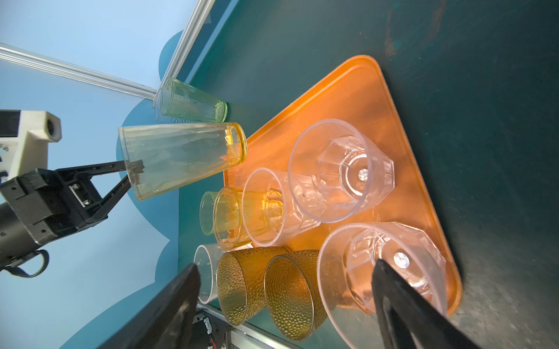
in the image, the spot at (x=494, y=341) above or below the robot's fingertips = Below
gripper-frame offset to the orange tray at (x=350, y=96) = Right by 10 centimetres / up by 4 centimetres / forward by 21 centimetres
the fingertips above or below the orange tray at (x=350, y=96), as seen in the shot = Below
